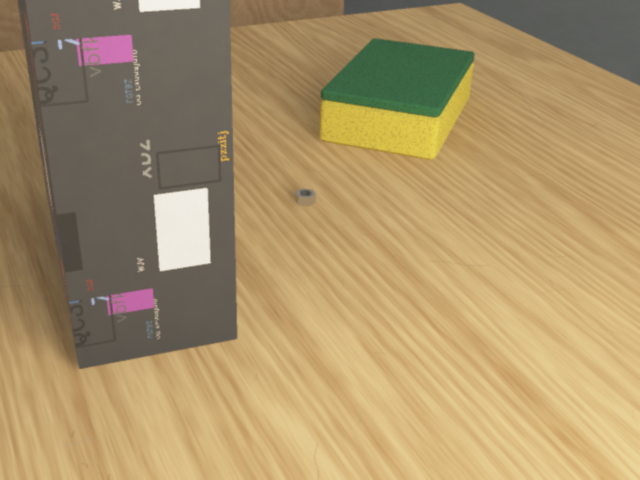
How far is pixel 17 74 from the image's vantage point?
586 mm

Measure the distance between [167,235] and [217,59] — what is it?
6.6 cm

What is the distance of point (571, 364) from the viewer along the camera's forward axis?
331 millimetres

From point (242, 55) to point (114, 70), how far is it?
0.377m

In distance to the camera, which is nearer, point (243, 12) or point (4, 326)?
point (4, 326)

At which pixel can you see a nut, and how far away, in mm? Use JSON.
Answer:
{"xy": [305, 197], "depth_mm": 433}

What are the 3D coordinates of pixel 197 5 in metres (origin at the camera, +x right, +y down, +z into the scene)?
(-0.038, -0.073, 0.266)

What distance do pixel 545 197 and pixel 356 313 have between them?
0.152 metres

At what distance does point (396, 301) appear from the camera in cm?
36.5

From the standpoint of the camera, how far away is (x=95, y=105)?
271 mm

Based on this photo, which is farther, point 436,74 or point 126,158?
point 436,74

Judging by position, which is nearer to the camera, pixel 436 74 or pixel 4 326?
pixel 4 326

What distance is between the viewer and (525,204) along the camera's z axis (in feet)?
1.459

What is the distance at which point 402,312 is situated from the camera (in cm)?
35.8

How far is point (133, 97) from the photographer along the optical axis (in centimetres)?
27.4

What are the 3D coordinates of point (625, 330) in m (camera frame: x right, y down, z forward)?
(0.126, 0.037, 0.352)

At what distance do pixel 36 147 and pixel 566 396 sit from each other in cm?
32.5

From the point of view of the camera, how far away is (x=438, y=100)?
480mm
